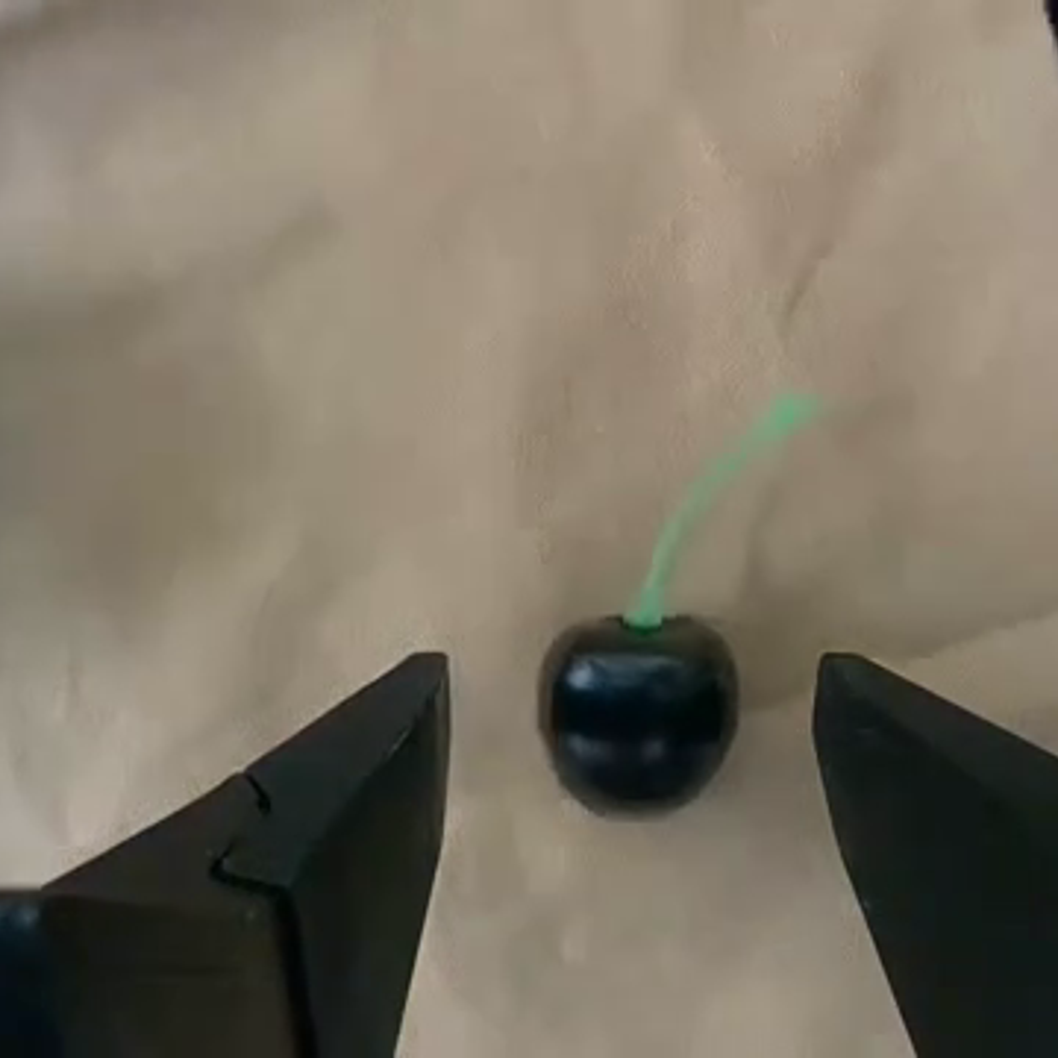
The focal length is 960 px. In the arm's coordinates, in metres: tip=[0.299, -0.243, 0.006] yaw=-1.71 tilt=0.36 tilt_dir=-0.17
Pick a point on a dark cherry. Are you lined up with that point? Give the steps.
Dark cherry: pixel (633, 680)
Spot straight below the gripper: (652, 703)
Gap right in the image: about -0.002 m
Gap up in the image: about 0.003 m
Image right, in the arm's axes = (cos(yaw), sin(yaw)) = (cos(-1.71), sin(-1.71)) = (-0.139, -0.990)
Image up, in the arm's axes = (-sin(yaw), cos(yaw)) = (0.990, -0.139)
Move = gap right * image right + gap up * image up = -0.002 * (-0.139, -0.990) + 0.003 * (0.990, -0.139) = (0.003, 0.002) m
New position = tip + move = (0.299, -0.243) + (0.003, 0.002) = (0.302, -0.241) m
Length of the move = sqrt(0.003^2 + 0.002^2) = 0.004 m
Lined up (within 0.02 m)? 0.004 < 0.02, so yes
